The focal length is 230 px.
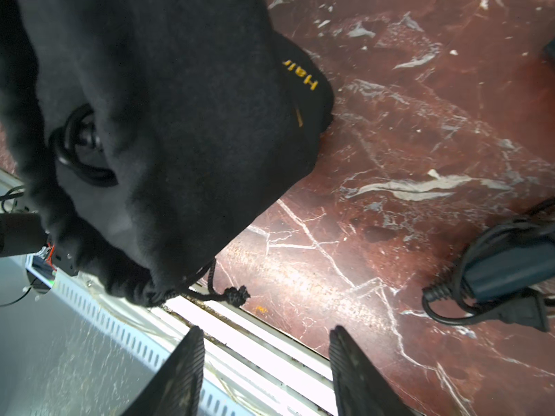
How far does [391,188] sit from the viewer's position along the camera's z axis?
231 millimetres

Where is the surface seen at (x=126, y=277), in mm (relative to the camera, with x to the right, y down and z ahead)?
(-76, 32, 113)

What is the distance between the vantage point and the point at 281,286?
26.4cm

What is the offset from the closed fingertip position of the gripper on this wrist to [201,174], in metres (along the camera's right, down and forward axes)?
(-0.030, -0.063, 0.007)

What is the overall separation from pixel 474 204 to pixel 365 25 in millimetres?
188

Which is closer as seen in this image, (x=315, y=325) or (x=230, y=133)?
(x=230, y=133)

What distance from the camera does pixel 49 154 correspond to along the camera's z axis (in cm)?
10.3

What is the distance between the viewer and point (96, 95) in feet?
0.233

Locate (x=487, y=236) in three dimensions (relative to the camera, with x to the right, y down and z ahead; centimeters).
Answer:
(15.0, 1.9, 17.7)

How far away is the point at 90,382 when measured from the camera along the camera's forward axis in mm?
349

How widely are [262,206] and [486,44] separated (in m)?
0.237

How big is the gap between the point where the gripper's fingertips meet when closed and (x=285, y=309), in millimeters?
176

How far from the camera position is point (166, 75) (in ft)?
0.273

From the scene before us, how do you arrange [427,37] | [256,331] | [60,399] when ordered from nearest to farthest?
[427,37] < [256,331] < [60,399]

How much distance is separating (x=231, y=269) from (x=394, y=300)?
17.6 cm

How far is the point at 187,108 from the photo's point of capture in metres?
0.092

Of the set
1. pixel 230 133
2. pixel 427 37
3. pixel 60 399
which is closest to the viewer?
pixel 230 133

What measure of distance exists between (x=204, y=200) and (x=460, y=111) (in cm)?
23.5

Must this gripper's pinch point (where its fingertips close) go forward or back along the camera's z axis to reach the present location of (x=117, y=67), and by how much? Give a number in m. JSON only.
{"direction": "back", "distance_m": 0.025}

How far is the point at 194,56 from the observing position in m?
0.087

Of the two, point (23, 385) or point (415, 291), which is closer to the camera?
point (415, 291)

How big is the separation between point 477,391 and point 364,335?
0.308 feet

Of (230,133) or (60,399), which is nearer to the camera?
(230,133)

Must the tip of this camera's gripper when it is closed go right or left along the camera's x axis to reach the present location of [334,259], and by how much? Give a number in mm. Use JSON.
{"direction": "right", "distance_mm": 63}

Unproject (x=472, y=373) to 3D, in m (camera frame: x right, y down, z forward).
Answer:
(0.168, 0.133, 0.213)

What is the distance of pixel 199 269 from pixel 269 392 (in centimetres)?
22.4

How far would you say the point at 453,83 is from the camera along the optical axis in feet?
0.707
